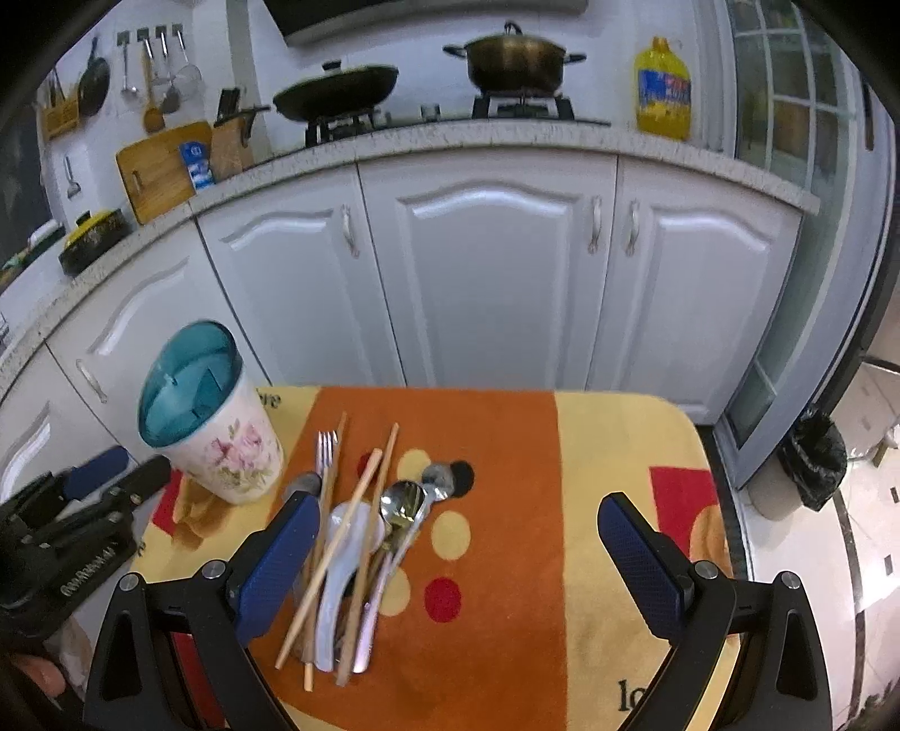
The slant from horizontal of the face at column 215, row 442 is 83 degrees.
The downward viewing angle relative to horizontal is 40 degrees.
